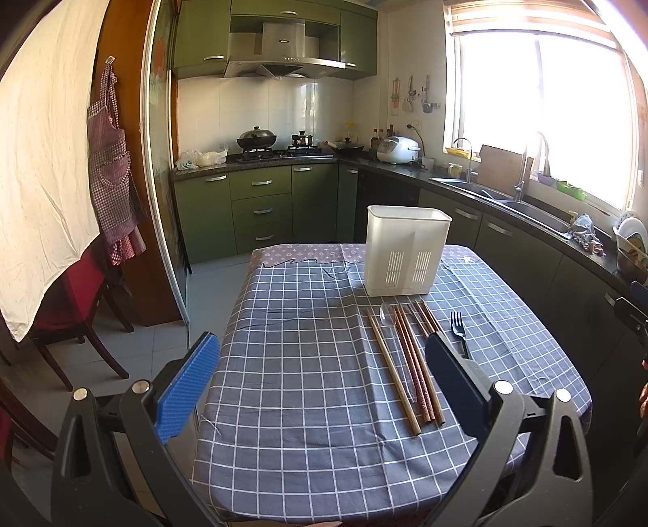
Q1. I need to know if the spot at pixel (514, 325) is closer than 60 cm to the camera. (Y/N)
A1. Y.

